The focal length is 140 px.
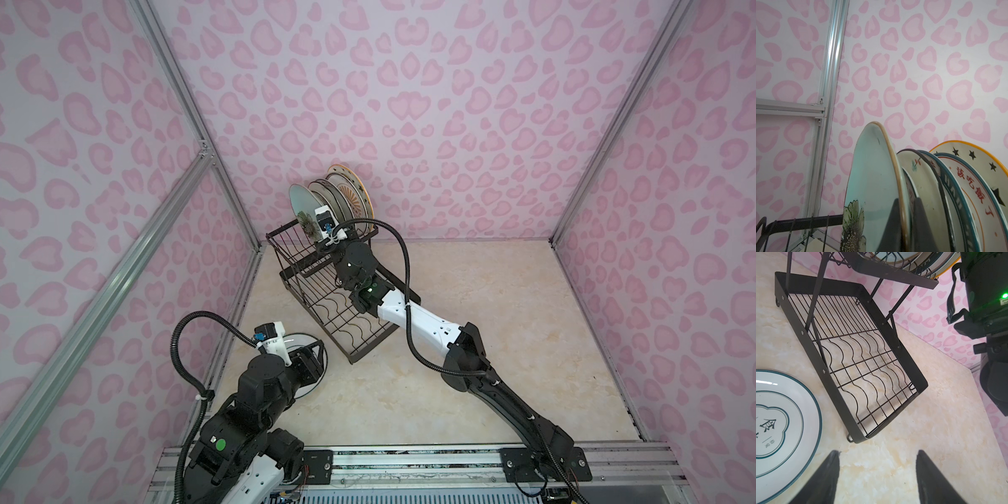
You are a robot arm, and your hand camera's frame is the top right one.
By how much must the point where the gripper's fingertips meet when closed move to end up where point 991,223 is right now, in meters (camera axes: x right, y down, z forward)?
(0.104, 0.049, 0.042)

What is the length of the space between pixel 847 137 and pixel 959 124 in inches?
13.66

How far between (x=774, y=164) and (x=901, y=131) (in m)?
0.35

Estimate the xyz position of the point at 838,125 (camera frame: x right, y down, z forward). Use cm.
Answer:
(-14.0, -0.3, 50.8)

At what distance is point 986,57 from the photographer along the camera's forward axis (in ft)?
1.02

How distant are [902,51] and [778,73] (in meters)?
0.32

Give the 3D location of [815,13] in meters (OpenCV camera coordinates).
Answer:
(-0.182, -0.296, 0.437)

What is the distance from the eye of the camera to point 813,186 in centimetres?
52.1

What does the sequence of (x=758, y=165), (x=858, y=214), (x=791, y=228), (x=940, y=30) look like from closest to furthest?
(x=858, y=214) → (x=791, y=228) → (x=940, y=30) → (x=758, y=165)

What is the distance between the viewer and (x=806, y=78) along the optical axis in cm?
45.3

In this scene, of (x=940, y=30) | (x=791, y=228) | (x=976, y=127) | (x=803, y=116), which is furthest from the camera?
(x=803, y=116)

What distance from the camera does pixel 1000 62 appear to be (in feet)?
0.97

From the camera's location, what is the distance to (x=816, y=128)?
1.652 feet

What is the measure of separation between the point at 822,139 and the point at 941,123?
0.38 metres

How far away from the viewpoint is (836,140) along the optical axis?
513 mm

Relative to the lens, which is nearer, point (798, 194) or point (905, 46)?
point (905, 46)

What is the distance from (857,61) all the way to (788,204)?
46.9 centimetres

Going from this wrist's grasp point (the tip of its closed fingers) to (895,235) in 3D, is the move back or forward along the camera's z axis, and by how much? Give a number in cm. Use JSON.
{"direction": "back", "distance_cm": 3.0}

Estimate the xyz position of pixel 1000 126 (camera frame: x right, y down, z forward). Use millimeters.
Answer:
(286, 2, 296)

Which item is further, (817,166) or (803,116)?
(817,166)

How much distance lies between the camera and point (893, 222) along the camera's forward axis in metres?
0.07

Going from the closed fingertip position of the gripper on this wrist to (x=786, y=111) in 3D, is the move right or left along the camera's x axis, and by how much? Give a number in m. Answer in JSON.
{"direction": "left", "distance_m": 0.244}

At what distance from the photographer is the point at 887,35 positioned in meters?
0.43

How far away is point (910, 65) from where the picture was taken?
0.40 metres

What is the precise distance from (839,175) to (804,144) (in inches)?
5.73

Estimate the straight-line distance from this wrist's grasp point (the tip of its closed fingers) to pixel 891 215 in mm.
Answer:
19

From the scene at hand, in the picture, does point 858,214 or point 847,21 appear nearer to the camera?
point 858,214
